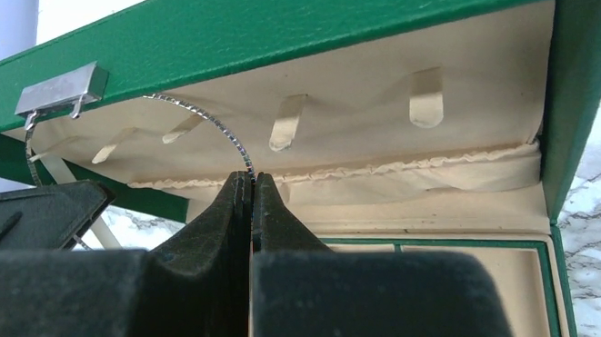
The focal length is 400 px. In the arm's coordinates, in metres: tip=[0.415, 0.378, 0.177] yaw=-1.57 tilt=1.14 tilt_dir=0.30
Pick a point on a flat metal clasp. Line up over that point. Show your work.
Flat metal clasp: pixel (61, 89)
Spot straight below the gripper: (318, 187)
Offset right in the picture ≈ -0.010 m
Offset up in the picture ≈ 0.020 m
Picture right, in the arm's axes = (cos(yaw), sin(yaw)) = (cos(-1.57), sin(-1.57)) = (0.001, -1.000)
Picture up, in the arm's axes = (-sin(yaw), cos(yaw)) = (1.000, 0.001)
Move = offset right · picture right + offset up · picture up = -0.010 · (0.001, -1.000) + 0.020 · (1.000, 0.001) = (0.020, 0.010) m
Target = tip + move = (0.415, 0.378) + (0.020, 0.010) = (0.435, 0.388) m
Length of the move = √(0.020² + 0.010²) = 0.022 m
Lined up before moving (within 0.02 m)? 0.022 ≥ 0.02, so no
